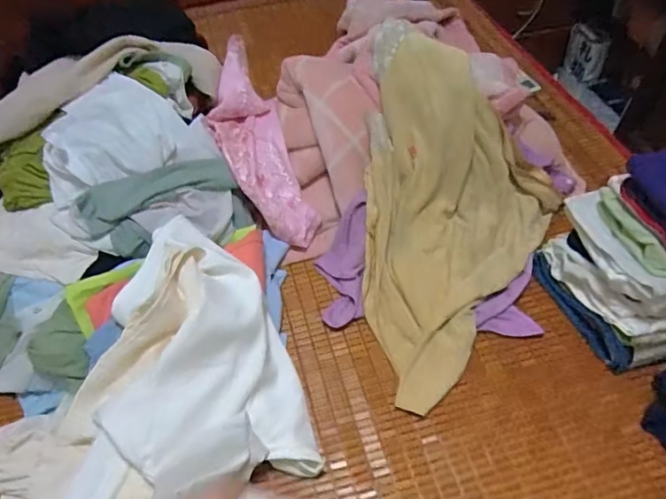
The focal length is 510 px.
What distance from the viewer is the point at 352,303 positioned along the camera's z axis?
1.031m

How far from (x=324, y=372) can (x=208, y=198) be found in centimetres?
42.0

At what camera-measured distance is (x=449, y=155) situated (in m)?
1.065

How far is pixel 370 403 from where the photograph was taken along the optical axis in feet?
3.010

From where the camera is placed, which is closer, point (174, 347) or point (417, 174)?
point (174, 347)

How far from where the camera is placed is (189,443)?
0.771 meters

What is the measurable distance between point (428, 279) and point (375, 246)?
0.125 meters

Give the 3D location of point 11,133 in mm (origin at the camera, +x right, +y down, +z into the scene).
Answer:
(-746, -271, 1127)

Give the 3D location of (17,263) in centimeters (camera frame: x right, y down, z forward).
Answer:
(-61.2, 2.7, 94.1)

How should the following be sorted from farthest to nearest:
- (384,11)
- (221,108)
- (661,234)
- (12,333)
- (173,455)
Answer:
1. (384,11)
2. (221,108)
3. (12,333)
4. (661,234)
5. (173,455)

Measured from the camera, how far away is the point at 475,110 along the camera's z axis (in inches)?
41.49

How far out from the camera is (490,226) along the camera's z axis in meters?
1.117

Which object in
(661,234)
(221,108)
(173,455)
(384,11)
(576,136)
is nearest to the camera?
(173,455)

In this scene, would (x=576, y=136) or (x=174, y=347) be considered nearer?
(x=174, y=347)

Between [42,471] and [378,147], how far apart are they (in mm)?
861

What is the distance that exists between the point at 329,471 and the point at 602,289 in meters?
0.570

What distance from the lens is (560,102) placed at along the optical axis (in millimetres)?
1462

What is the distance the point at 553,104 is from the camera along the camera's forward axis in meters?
1.456

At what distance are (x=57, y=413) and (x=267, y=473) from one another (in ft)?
1.299

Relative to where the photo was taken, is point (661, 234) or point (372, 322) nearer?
point (661, 234)

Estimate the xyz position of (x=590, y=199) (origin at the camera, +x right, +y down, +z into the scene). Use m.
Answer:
(0.466, -0.091, 0.967)

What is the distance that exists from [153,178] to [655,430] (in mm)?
999

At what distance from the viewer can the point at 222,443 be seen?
2.584 ft
